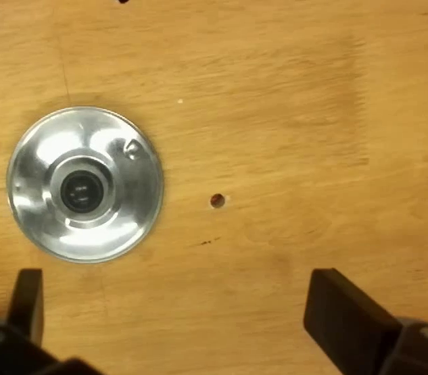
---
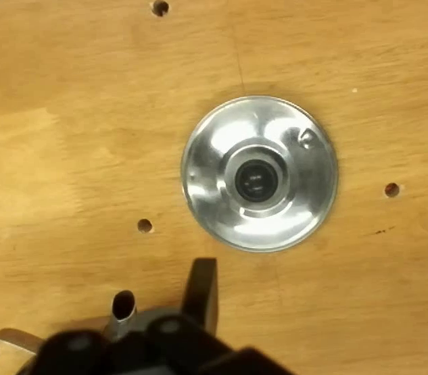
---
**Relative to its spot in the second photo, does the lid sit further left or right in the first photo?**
left

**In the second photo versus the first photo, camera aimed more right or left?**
left

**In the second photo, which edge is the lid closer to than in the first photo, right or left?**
right

